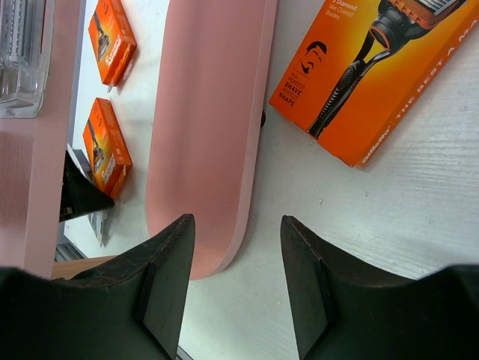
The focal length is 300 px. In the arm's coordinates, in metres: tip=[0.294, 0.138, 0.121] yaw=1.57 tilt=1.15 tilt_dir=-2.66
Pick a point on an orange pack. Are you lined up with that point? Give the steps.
Orange pack: at (107, 151)
Going straight down, the gripper lands at: (342, 211)
Error right in the image: about -0.412 m
Error up in the image: about 0.093 m
Image right, in the arm's axes = (cos(yaw), sin(yaw)) = (cos(1.57), sin(1.57)) = (0.001, 1.000)
Image up, in the arm's axes = (-sin(yaw), cos(yaw)) = (-1.000, 0.001)
Move = error right * image right + error up * image up = -0.412 * (0.001, 1.000) + 0.093 * (-1.000, 0.001) = (-0.093, -0.412) m
Target = tip + move = (0.294, 0.138) + (-0.093, -0.412) = (0.201, -0.274) m
Distance to move = sqrt((-0.093)^2 + (-0.412)^2) = 0.422 m
Lined up (within 0.02 m)? 0.422 >= 0.02, so no
